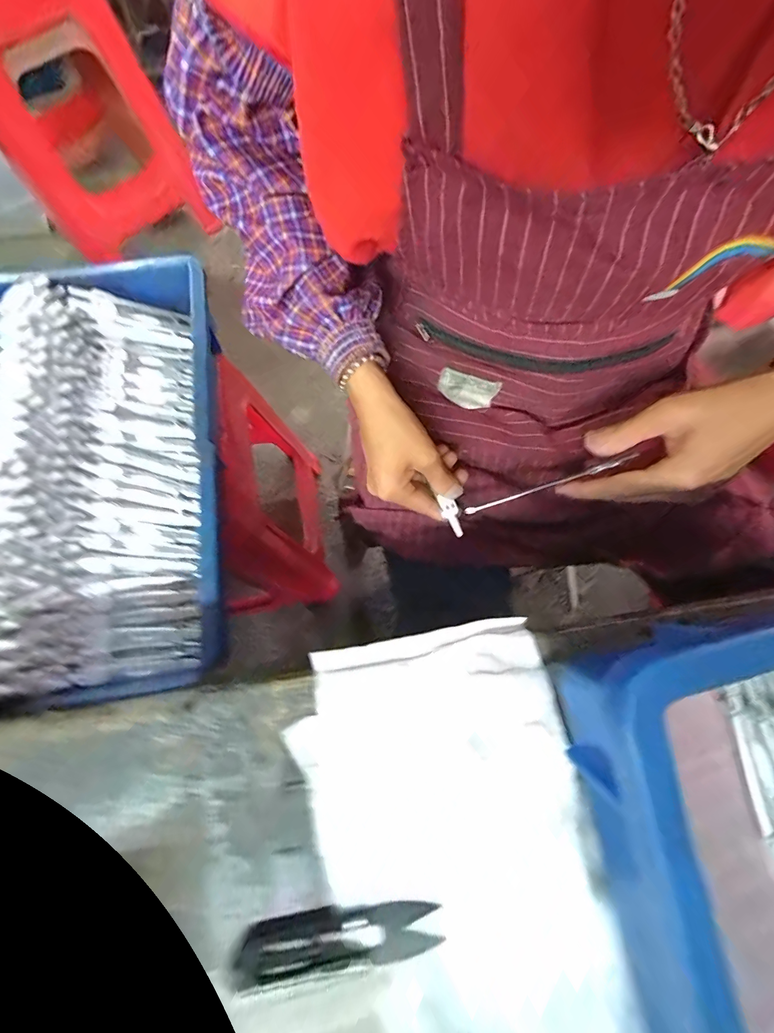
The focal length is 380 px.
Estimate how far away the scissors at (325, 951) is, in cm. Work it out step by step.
Edges: (232, 975), (443, 936)
Physical span across the view ≈ 10.6 cm
Apparent span = √((443 - 232)² + (975 - 936)²) = 215 px
Depth = focal length · physical span / apparent span = 380 · 10.6 / 215 = 18.7 cm
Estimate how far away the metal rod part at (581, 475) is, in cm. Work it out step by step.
Edges: (464, 514), (640, 454)
Physical span across the view ≈ 15.4 cm
Apparent span = √((640 - 464)² + (514 - 454)²) = 186 px
Depth = focal length · physical span / apparent span = 380 · 15.4 / 186 = 31.5 cm
